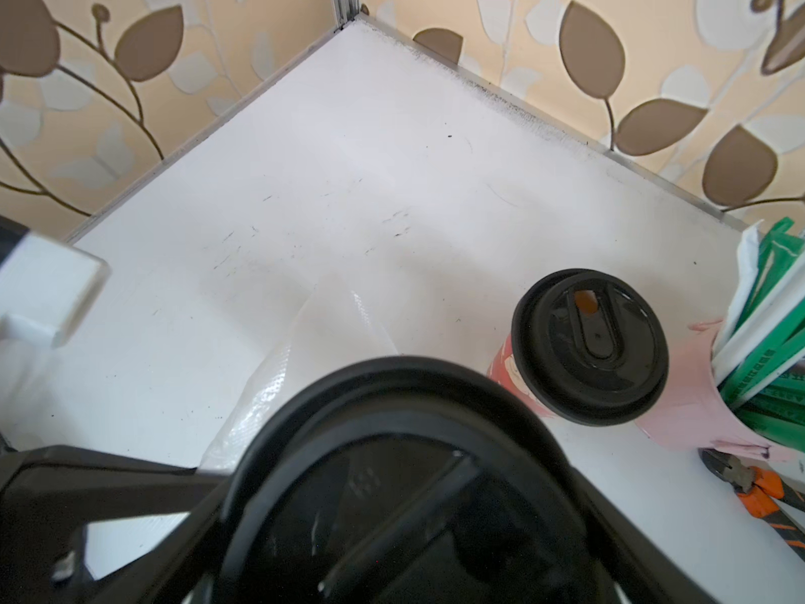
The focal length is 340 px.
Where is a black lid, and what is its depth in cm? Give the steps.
Position in the image: (587, 332)
Edge pixels: (527, 384), (652, 311)
Span in pixels = √((652 − 527)² + (384 − 311)²) = 145 px
Physical span ≈ 8.3 cm
Depth = focal length × physical span / span in pixels = 340 × 8.3 / 145 = 19.5 cm
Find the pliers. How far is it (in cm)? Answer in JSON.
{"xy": [762, 489], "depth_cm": 30.9}
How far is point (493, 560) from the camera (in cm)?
6.3
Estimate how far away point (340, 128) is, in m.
0.495
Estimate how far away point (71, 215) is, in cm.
48.3
